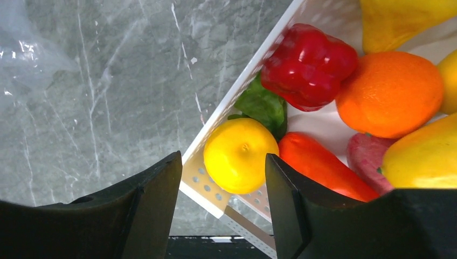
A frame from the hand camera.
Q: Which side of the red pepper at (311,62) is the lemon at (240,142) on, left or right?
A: left
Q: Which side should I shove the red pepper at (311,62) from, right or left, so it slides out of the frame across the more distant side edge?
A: right
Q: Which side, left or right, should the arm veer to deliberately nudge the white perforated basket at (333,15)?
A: right
